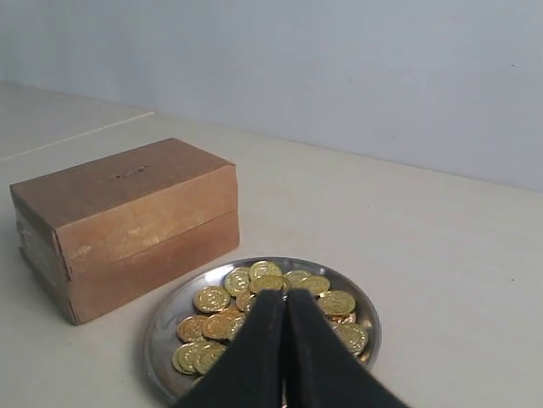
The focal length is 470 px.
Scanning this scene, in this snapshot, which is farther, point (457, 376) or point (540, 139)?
point (540, 139)

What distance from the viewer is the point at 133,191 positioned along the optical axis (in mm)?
457

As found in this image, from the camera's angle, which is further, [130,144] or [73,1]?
[73,1]

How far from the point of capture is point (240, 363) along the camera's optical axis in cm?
8.1

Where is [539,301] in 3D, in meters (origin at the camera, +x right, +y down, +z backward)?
(0.249, 0.090, -0.434)

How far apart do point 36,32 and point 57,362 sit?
1.118 metres

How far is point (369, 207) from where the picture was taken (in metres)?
0.614

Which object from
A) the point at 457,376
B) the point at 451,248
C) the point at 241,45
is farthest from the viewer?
the point at 241,45

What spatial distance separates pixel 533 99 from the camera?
0.569 m

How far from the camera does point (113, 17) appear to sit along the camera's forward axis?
1.024m

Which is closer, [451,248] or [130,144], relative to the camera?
[451,248]

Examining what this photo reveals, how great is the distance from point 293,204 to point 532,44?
0.347m

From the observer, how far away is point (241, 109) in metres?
0.900

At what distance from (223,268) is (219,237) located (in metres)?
0.047

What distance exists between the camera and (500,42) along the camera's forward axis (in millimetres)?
565

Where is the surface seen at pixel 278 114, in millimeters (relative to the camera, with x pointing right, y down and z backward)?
(12, -164, -849)

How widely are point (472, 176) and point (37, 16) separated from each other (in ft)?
3.727

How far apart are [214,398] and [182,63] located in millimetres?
950

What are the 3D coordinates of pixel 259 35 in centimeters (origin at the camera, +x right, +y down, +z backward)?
(-2.1, -29.0, -80.2)

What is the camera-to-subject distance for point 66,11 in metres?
1.126

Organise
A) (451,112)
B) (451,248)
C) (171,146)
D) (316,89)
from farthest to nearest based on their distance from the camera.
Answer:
(316,89), (451,112), (171,146), (451,248)

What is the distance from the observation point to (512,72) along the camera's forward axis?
571 mm

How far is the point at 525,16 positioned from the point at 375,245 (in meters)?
0.317
